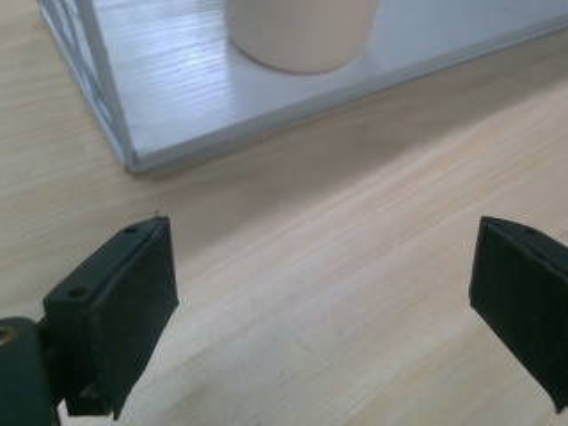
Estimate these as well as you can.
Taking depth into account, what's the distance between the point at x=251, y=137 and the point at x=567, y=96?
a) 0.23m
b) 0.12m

a

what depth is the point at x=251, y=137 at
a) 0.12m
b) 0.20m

b

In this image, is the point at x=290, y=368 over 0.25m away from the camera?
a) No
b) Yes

a

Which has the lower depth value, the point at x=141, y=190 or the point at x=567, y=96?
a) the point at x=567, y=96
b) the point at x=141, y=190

b

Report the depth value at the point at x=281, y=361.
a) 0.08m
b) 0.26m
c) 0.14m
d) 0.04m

c

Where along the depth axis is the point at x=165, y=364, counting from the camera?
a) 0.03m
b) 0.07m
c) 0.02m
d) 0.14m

d

